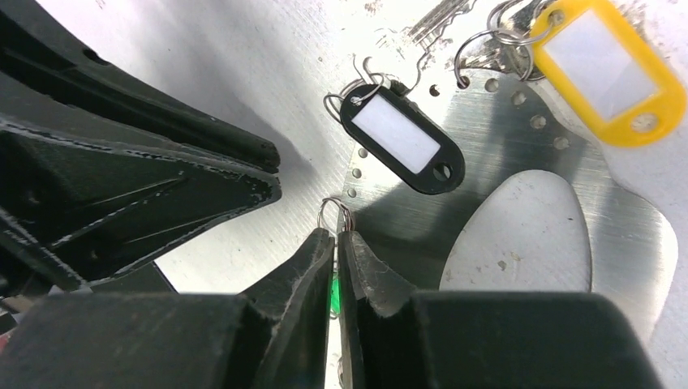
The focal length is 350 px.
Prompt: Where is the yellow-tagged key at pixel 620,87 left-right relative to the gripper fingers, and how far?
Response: I'd say 0.084 m to the right.

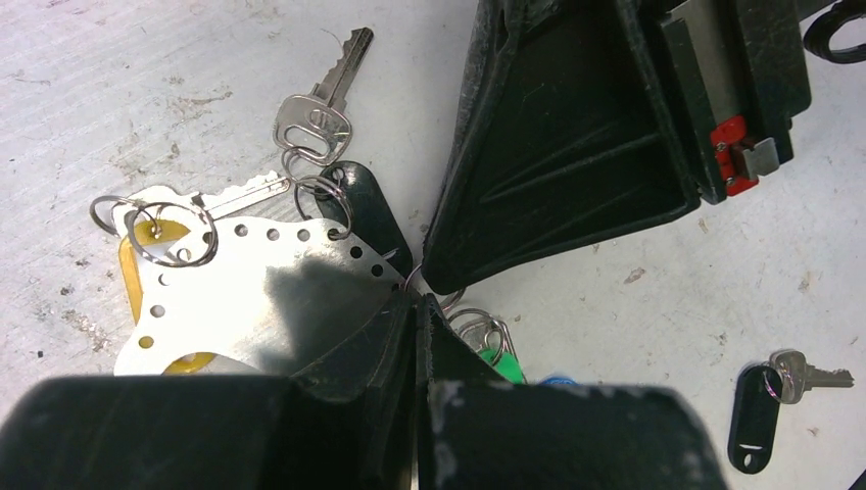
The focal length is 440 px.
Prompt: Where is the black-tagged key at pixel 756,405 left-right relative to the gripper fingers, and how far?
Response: I'd say 0.151 m to the right.

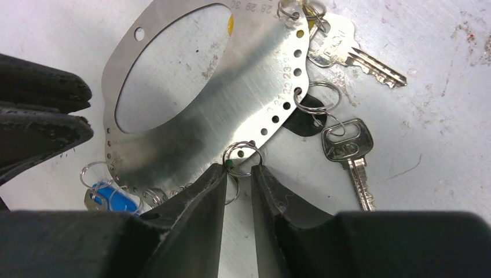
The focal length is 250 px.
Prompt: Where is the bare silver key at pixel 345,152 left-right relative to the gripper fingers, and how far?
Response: I'd say 0.057 m to the right.

